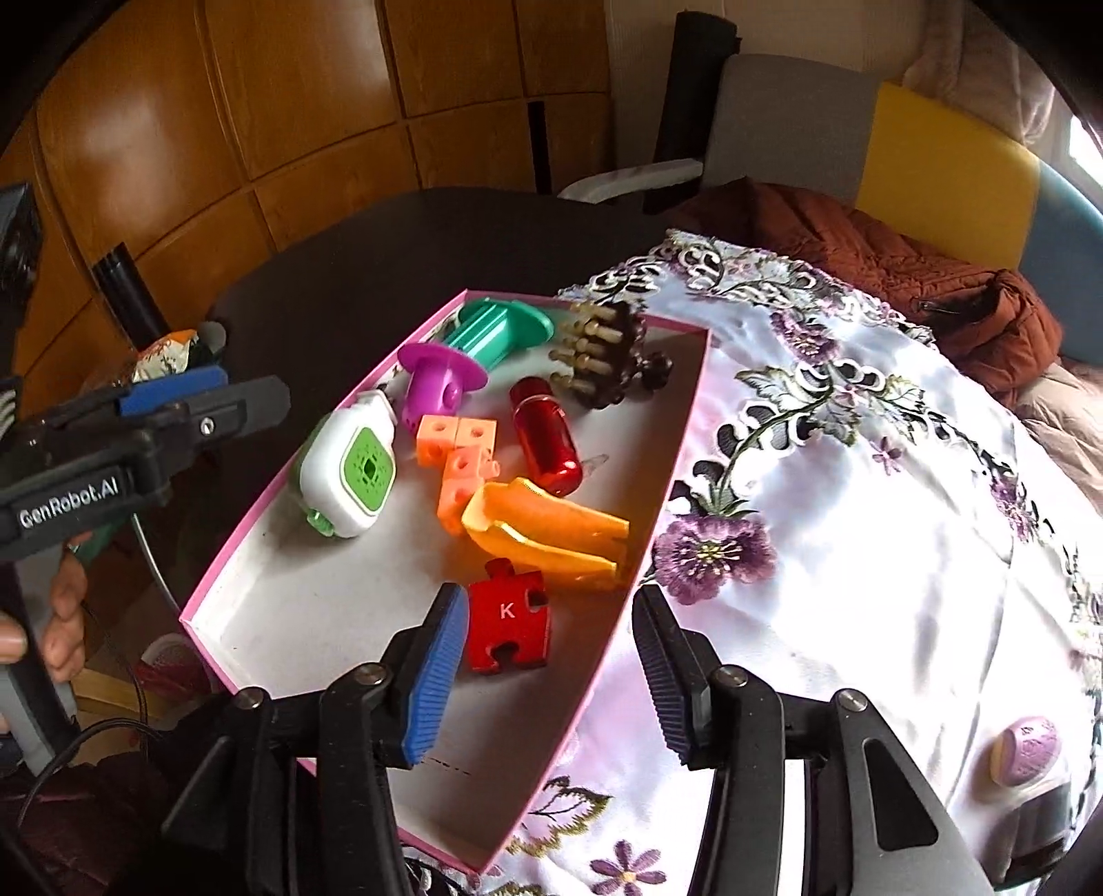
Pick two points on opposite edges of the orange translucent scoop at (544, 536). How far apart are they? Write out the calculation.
True size ≈ 3.0 cm
Edges: (531, 567), (561, 498)
Apparent size = √((561 − 531)² + (567 − 498)²) = 75 px
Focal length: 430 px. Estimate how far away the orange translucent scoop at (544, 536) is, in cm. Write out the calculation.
Distance = focal length × true size ÷ apparent size = 430 × 3.0 ÷ 75 = 17.2 cm
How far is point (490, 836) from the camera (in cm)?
11.8
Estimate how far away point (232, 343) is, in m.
0.404
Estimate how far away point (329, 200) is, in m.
0.685
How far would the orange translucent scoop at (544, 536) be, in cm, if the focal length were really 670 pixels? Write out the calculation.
Distance = focal length × true size ÷ apparent size = 670 × 3.0 ÷ 75 = 26.8 cm
